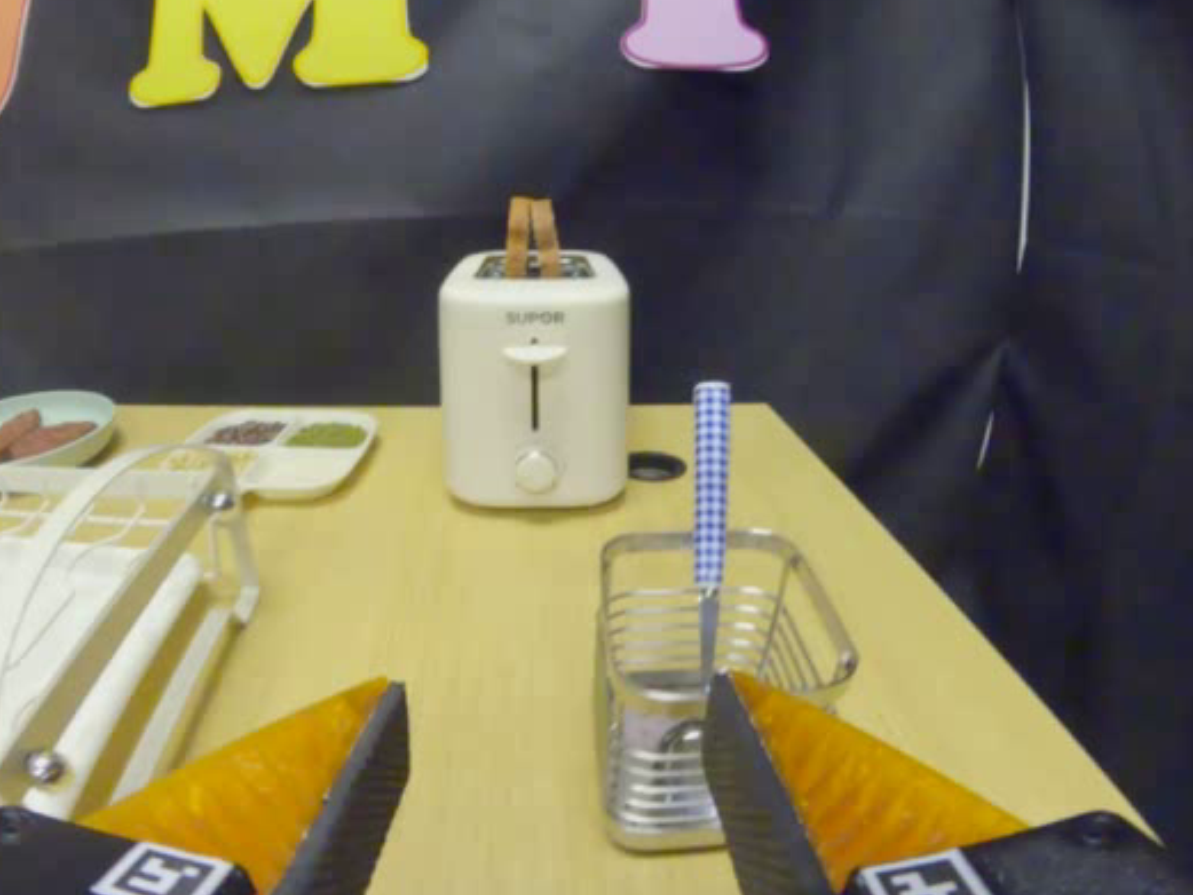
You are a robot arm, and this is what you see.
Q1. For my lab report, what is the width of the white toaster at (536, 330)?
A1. 12 cm.

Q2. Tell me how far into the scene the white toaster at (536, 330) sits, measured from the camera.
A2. 44 cm.

